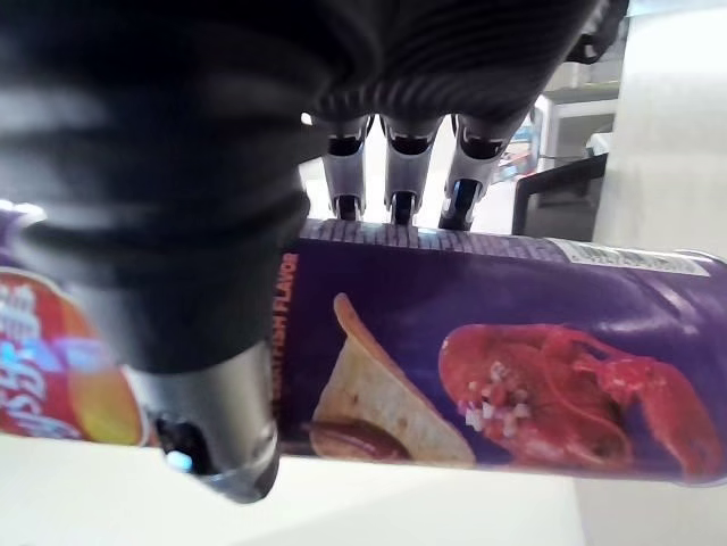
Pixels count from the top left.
The camera sees the purple chips can near column 489, row 364 at a depth of 4in.
As for the spot at pixel column 172, row 439 and the spot at pixel column 698, row 223, the farther away is the spot at pixel column 698, row 223.
The spot at pixel column 656, row 430 sits 4in from the camera.
From the viewpoint of this photo, the spot at pixel column 665, row 470 is 4in away.
Of the spot at pixel column 377, row 321 and the spot at pixel column 28, row 130, the camera is closer to the spot at pixel column 28, row 130.
The camera is separated from the spot at pixel column 590, row 393 by 4in.
A string stretched from the spot at pixel column 590, row 393 to the purple chips can near column 489, row 364 would measure 1in.
